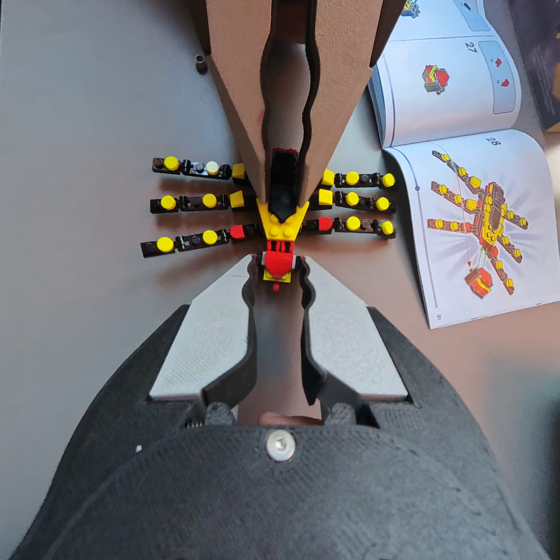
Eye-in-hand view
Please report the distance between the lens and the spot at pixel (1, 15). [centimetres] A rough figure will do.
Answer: around 16 cm
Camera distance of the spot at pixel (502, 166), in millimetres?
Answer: around 163 mm
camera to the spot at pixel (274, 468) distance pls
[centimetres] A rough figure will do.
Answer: around 5 cm
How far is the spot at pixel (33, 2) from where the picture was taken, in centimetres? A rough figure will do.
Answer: around 16 cm
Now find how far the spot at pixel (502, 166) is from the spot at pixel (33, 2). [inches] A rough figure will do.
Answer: around 13 in
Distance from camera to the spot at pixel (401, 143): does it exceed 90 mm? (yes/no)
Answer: yes
